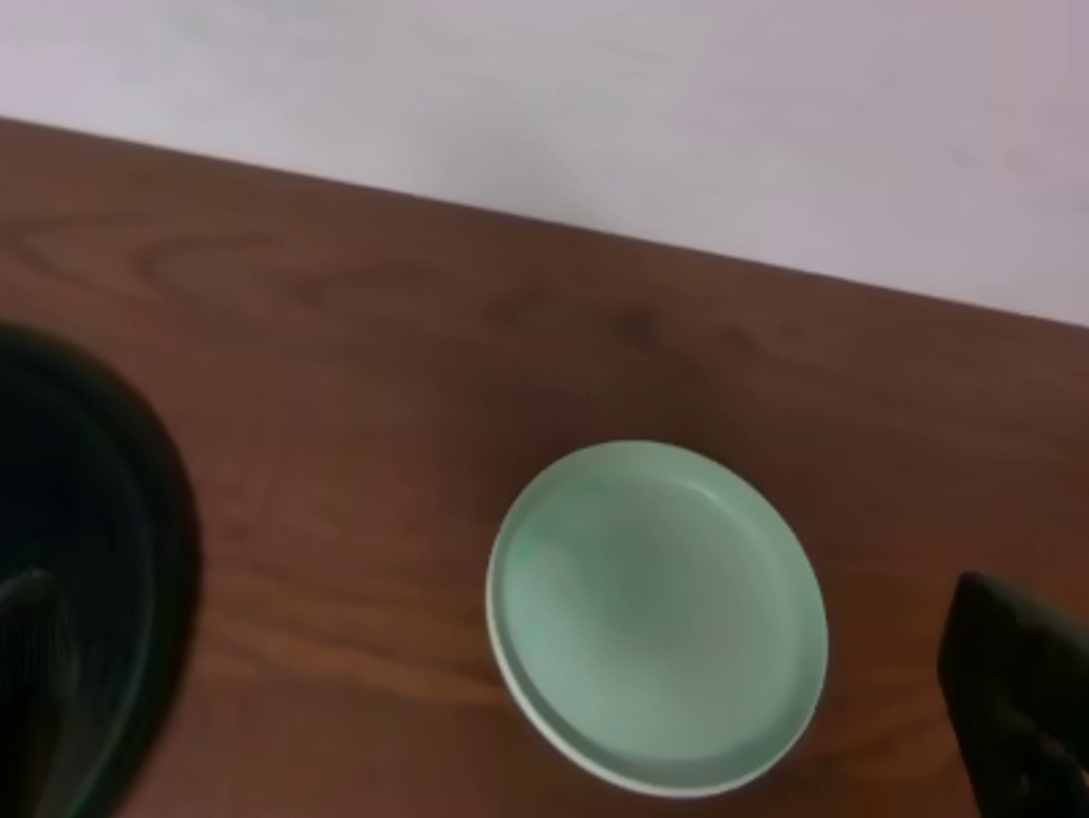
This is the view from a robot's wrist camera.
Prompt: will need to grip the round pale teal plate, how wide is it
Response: I'd put it at 188 mm.

